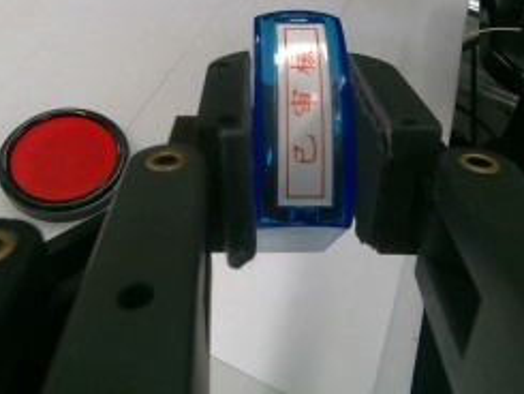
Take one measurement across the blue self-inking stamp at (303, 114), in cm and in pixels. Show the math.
Real span ≈ 5.8 cm
Endpoints: (303, 11), (303, 249)
Apparent span = 249 − 11 = 238 px
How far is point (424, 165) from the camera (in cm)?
8.5
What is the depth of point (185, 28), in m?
0.35
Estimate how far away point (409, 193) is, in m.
0.09
